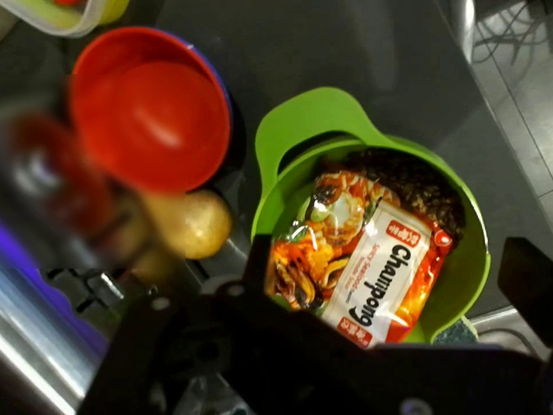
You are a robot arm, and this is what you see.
distance from camera to point 22,316 = 12.5in
distance from camera to point 388,99 = 14.3in
distance from camera to point 409,294 = 13.5in
distance from camera to point 243,185 = 16.9in
distance from camera to point 548,123 = 47.6in
distance from camera to point 295,209 = 15.0in
measured depth of point 63,20 = 13.7in
direct distance point 243,185–point 388,99 = 6.4in
